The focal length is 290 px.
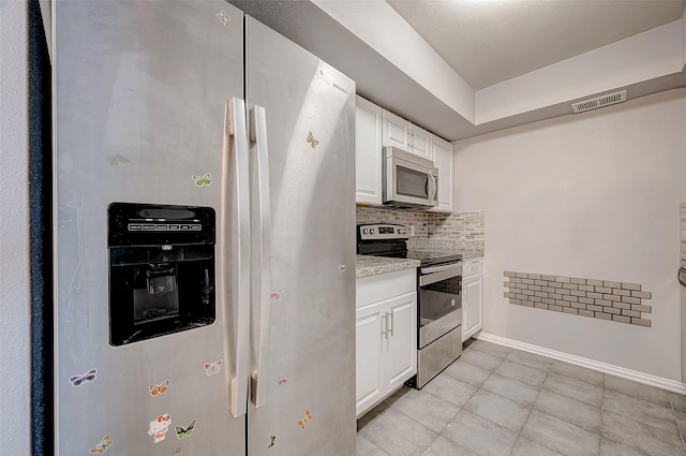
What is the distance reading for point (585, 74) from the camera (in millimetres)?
2203

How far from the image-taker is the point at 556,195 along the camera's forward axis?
8.63 ft

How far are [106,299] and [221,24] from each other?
0.84 metres

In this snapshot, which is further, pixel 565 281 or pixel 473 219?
pixel 473 219

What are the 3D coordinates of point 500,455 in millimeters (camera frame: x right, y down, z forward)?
(830, 1201, 1519)

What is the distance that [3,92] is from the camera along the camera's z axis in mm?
769

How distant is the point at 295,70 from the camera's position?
1.07 meters

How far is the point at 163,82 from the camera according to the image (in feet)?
2.51

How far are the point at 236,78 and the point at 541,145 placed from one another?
2.88m

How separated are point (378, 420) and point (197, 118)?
1912 mm

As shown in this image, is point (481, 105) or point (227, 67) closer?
point (227, 67)

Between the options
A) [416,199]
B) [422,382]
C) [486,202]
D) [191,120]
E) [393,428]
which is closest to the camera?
[191,120]

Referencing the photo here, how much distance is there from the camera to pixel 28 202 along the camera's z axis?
0.77 m

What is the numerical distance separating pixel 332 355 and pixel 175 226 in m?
0.82

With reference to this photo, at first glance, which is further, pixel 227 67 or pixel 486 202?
pixel 486 202

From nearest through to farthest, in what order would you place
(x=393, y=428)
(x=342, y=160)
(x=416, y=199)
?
1. (x=342, y=160)
2. (x=393, y=428)
3. (x=416, y=199)

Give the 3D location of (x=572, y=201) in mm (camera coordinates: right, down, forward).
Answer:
(2042, -238, 2551)

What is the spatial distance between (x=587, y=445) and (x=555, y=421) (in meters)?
0.20

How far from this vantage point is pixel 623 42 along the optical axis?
6.74ft

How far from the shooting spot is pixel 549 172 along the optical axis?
2670mm

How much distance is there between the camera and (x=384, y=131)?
233 centimetres

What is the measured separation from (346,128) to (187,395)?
112 cm

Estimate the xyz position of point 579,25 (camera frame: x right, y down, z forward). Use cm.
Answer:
(156, -134, 189)
